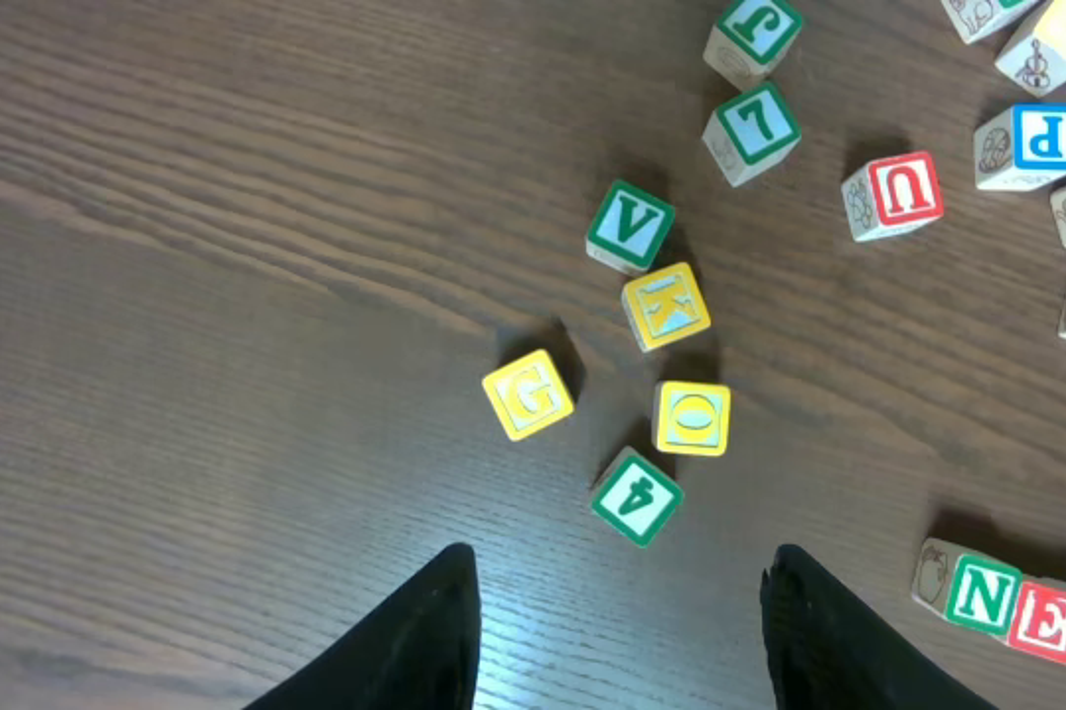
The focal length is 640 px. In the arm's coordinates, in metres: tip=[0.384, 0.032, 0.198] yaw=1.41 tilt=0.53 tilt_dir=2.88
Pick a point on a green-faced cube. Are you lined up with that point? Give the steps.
Green-faced cube: pixel (632, 225)
Going straight down, the gripper lands at: (587, 461)
Error right in the image ~ 0.018 m
Error up in the image ~ 0.102 m
Image right, in the arm's axes = (cos(yaw), sin(yaw)) = (cos(1.41), sin(1.41)) = (0.160, 0.987)
Image up, in the arm's axes = (-sin(yaw), cos(yaw)) = (-0.987, 0.160)
Move = error right * image right + error up * image up = 0.018 * (0.160, 0.987) + 0.102 * (-0.987, 0.160) = (-0.098, 0.034) m
Target = tip + move = (0.384, 0.032) + (-0.098, 0.034) = (0.286, 0.066) m
Distance to move = sqrt((-0.098)**2 + 0.034**2) = 0.104 m
Lined up (within 0.02 m)? 0.104 >= 0.02, so no
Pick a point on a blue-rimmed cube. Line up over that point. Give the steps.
Blue-rimmed cube: pixel (1031, 139)
Going straight down, the gripper lands at: (587, 461)
Error right in the image ~ 0.196 m
Error up in the image ~ 0.146 m
Image right, in the arm's axes = (cos(yaw), sin(yaw)) = (cos(1.41), sin(1.41)) = (0.160, 0.987)
Image up, in the arm's axes = (-sin(yaw), cos(yaw)) = (-0.987, 0.160)
Move = error right * image right + error up * image up = 0.196 * (0.160, 0.987) + 0.146 * (-0.987, 0.160) = (-0.113, 0.217) m
Target = tip + move = (0.384, 0.032) + (-0.113, 0.217) = (0.271, 0.249) m
Distance to move = sqrt((-0.113)**2 + 0.217**2) = 0.245 m
Lined up before the move (within 0.02 m)? 0.245 >= 0.02, so no
